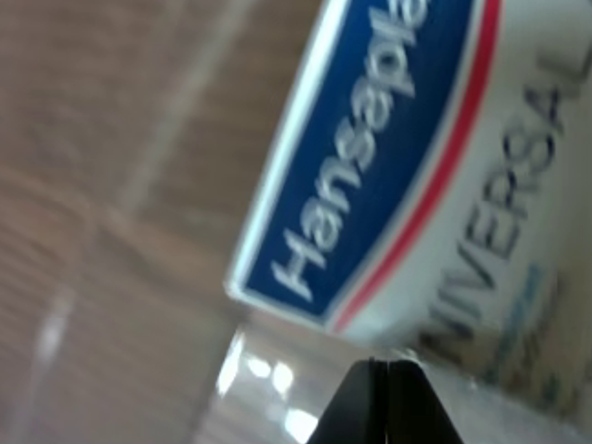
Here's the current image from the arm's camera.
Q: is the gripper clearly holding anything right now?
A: no, only a dark tip shows at the bottom edge and it doesn't look like it's gripping anything.
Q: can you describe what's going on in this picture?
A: it's a close-up, slightly blurry view of a white hansaplast pack with a blue label and a red stripe, on a shiny brown tiled surface. a dark pointed shape, probably part of the gripper, pokes in from the bottom edge. there are some bright light reflections near the bottom too.
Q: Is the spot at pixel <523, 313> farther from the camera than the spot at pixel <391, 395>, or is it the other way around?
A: the spot at pixel <523, 313>
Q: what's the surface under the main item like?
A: the item is on a glossy brown surface with pale lines like tile joints.
